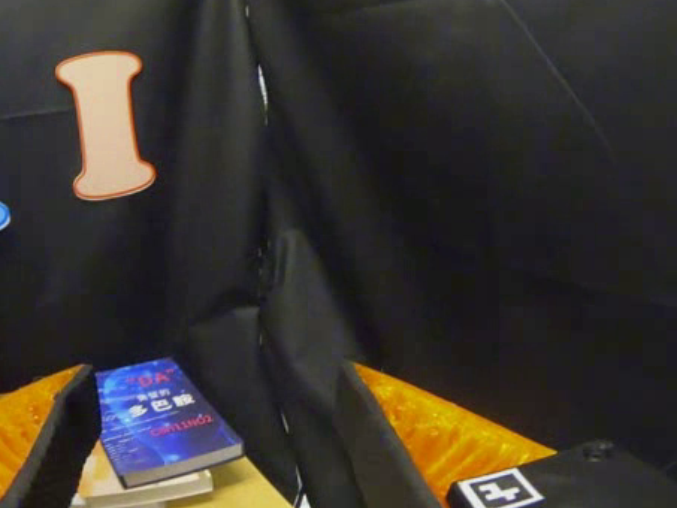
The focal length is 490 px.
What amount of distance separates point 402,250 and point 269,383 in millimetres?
540

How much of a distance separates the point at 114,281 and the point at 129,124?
1.171 ft

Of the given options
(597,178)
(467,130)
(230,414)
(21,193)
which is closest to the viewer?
(597,178)

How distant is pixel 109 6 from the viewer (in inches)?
27.56

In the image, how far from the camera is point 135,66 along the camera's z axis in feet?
2.531

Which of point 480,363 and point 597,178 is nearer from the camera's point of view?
point 597,178

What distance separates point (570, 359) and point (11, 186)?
906 mm

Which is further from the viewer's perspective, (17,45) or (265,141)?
(265,141)

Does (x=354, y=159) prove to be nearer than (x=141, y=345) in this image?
Yes

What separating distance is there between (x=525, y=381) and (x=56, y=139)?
2.852 feet

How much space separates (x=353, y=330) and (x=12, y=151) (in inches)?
28.67

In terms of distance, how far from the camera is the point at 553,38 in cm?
43.9

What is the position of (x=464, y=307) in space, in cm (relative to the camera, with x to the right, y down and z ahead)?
(17.9, 8.8, 66.3)

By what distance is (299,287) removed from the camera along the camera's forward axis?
0.974m

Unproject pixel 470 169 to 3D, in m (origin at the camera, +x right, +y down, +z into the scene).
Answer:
(0.170, -0.113, 0.586)

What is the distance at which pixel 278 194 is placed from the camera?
0.954 metres

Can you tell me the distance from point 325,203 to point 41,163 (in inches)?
20.24

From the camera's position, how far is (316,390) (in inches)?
38.59

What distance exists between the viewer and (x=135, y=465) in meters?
0.516

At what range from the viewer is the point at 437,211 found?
0.654 meters

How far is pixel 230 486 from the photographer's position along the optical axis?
61.9 centimetres

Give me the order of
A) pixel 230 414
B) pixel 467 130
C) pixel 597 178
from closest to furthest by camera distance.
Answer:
1. pixel 597 178
2. pixel 467 130
3. pixel 230 414

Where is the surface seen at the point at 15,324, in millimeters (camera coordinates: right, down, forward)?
(-591, 180, 752)
